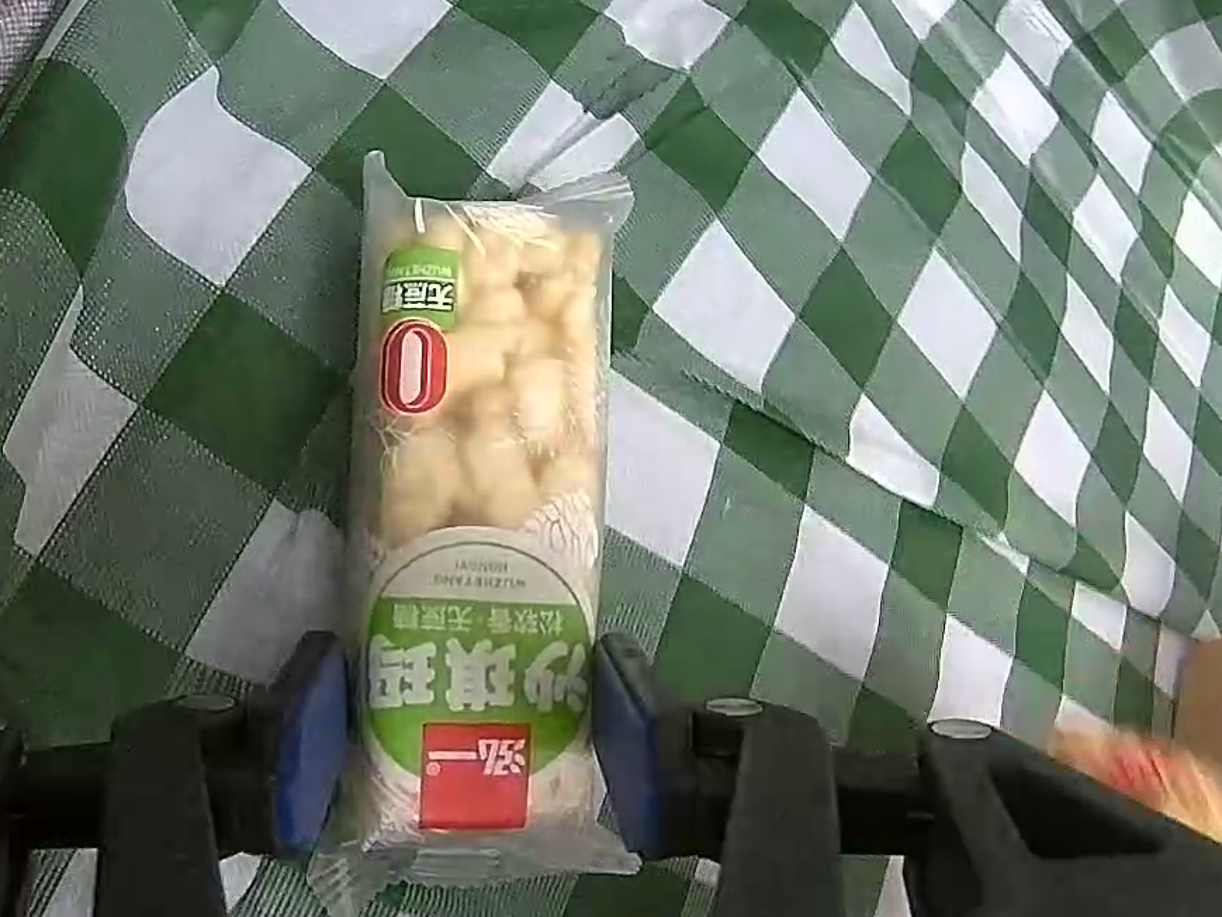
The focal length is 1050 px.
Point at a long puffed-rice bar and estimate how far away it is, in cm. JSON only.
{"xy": [491, 424], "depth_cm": 15.7}
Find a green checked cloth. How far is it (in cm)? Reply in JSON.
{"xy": [1068, 27], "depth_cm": 35.9}
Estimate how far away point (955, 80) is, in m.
0.319
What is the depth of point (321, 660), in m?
0.128
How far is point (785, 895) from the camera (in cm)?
6.8
